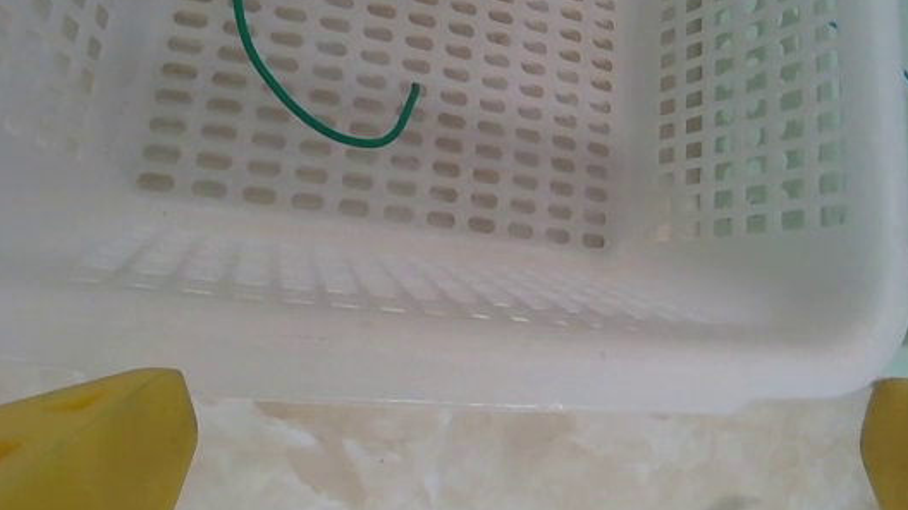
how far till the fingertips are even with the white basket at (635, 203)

The white basket at (635, 203) is 17.2 cm ahead.

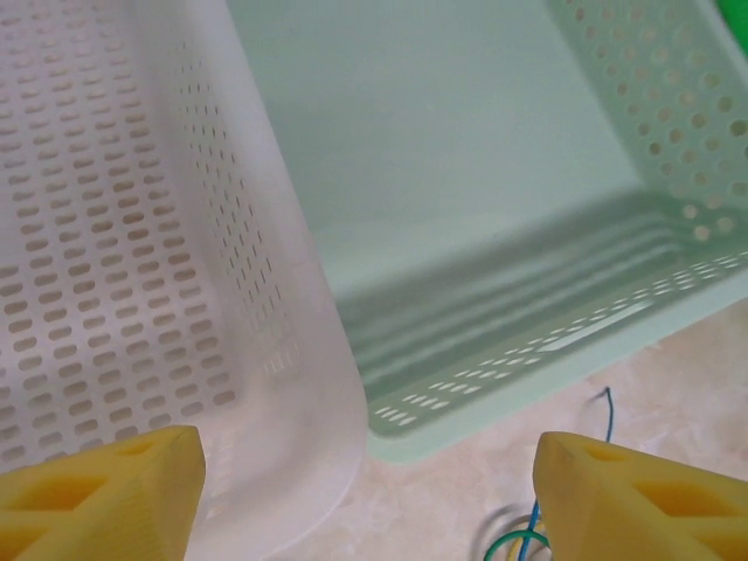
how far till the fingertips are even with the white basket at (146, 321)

The white basket at (146, 321) is 12.8 cm ahead.

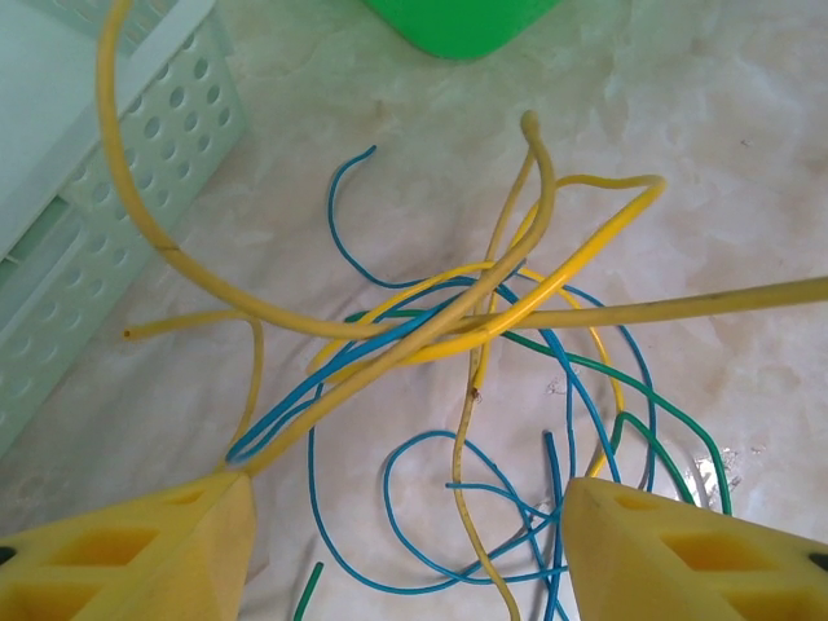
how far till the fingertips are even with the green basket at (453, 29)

The green basket at (453, 29) is 18.7 cm ahead.

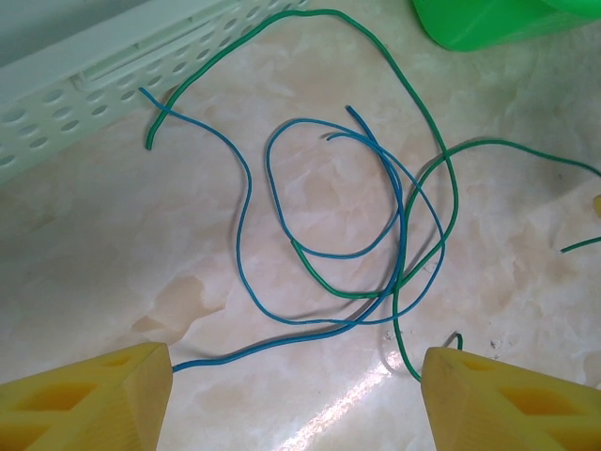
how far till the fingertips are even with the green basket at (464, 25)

The green basket at (464, 25) is 20.6 cm ahead.

